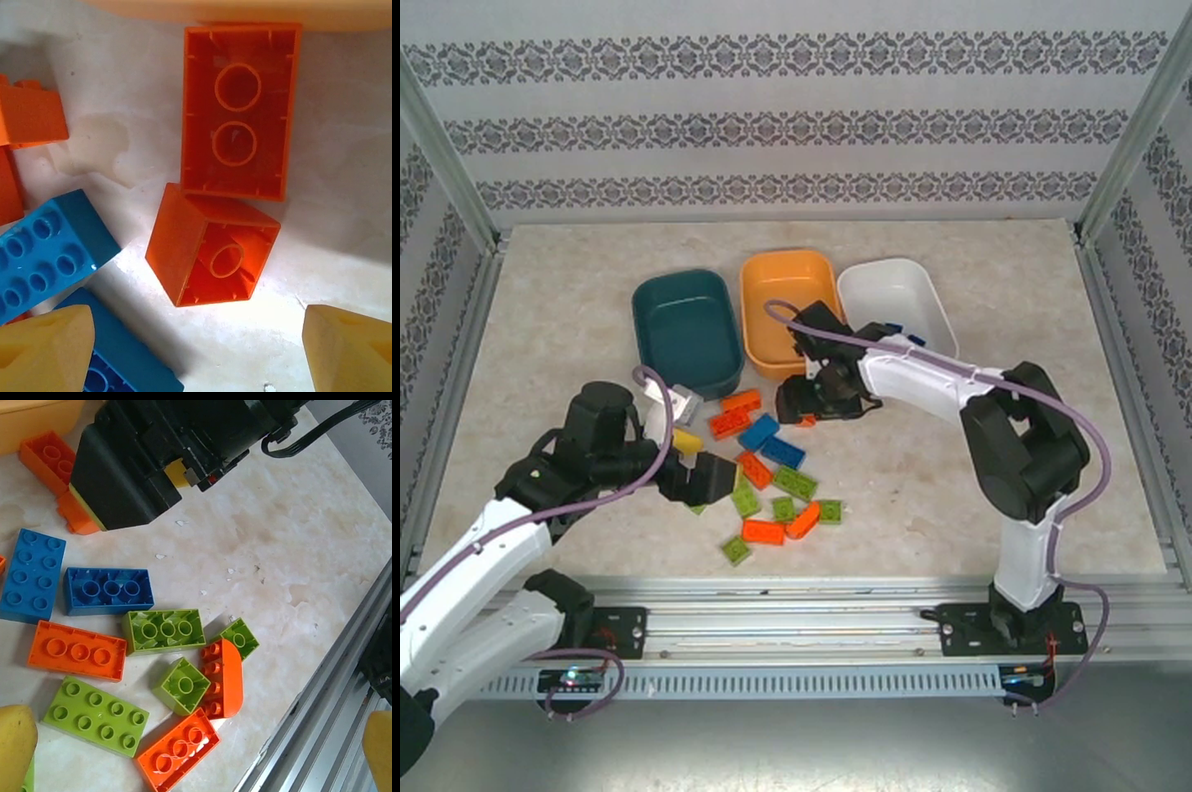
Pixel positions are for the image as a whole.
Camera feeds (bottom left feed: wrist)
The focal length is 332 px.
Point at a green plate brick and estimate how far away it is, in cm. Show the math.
Position in the image: (94, 715)
Edges: (54, 698), (141, 736)
Size in the image = √((141 - 54)² + (736 - 698)²) = 95 px
Actual size ≈ 6.3 cm
Depth = focal length · actual size / size in the image = 332 · 6.3 / 95 = 22.0 cm
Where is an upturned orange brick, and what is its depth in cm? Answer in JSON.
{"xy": [178, 751], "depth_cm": 24.6}
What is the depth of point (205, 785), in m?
0.255
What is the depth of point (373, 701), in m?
0.397
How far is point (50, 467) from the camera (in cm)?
26.9
